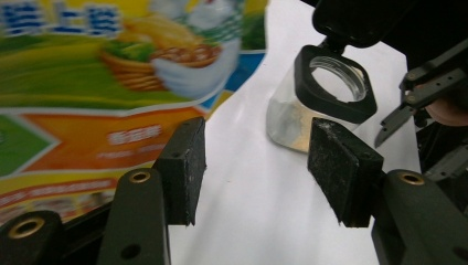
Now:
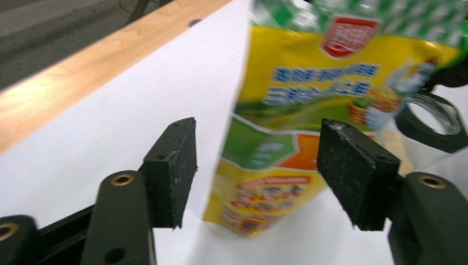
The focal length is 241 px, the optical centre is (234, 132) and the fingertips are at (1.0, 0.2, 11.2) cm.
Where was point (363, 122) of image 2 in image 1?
[161, 87]
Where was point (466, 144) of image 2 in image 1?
[373, 112]
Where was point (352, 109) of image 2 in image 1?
[116, 65]
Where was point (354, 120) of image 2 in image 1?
[140, 85]
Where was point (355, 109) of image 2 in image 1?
[125, 65]
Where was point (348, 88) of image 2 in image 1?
[70, 22]
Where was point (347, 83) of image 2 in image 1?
[60, 10]
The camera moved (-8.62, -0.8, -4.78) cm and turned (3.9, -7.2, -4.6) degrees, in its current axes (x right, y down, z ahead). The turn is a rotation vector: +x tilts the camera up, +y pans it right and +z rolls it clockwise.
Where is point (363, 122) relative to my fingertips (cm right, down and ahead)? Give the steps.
Same point in image 1: (161, 87)
Lens distortion: small
Without the rotation = (161, 87) rotated by (-3.9, 7.2, 4.6) degrees = (197, 101)
Disparity in x = 197 - 363 = -166 px
Pixels from centre = 197 - 234 = -37 px
Depth = (focal length · move right - pixels from centre · move ahead) / disparity = (241 · (-8.62) - (-37) · (-4.78)) / (-166) = (-2077.42 - 176.86) / (-166) = -2254.28 / (-166) = 13.6 cm
Right of the camera = (x - centre x) · depth / focal length = (363 - 234) · 13.6 / 241 = 7.3 cm
Down from the camera = (y - centre y) · depth / focal length = (122 - 132) · 13.6 / 241 = -0.6 cm
Offset = (right, down, depth) - fingertips = (7.3, -0.6, 13.6) - (1.0, 0.2, 11.2) = (6.3, -0.8, 2.4) cm
Is that point where the fingertips would close? no
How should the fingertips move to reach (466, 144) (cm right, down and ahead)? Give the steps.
Same point in image 1: (373, 112)
Lens distortion: small
Without the rotation = (373, 112) rotated by (-3.9, 7.2, 4.6) degrees = (417, 141)
Disparity in x = 417 - 466 = -49 px
Pixels from centre = 417 - 234 = 183 px
Depth = (focal length · move right - pixels from centre · move ahead) / disparity = (241 · (-8.62) - 183 · (-4.78)) / (-49) = (-2077.42 - (-874.74)) / (-49) = -1202.68 / (-49) = 24.5 cm
Right of the camera ≈ 23.9 cm
Down from the camera ≈ 1.2 cm
Offset = (right, down, depth) - fingertips = (23.9, 1.2, 24.5) - (1.0, 0.2, 11.2) = (22.9, 1.0, 13.3) cm
Is that point where the fingertips would close? no
